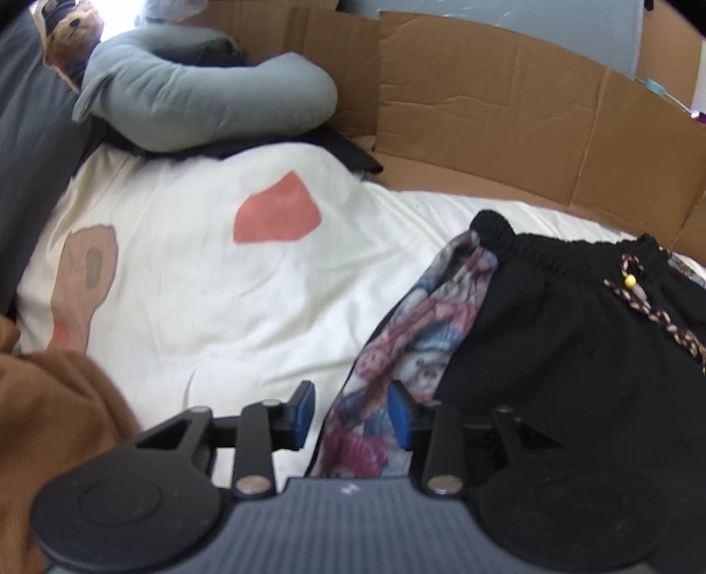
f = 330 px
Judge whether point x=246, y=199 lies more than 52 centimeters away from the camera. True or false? false
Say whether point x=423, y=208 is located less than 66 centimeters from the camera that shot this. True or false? true
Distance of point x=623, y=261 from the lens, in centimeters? 22.3 centimeters
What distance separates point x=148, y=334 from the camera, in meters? 0.181 meters
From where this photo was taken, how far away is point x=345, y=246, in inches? 9.5 inches
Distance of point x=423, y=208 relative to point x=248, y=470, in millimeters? 282 millimeters
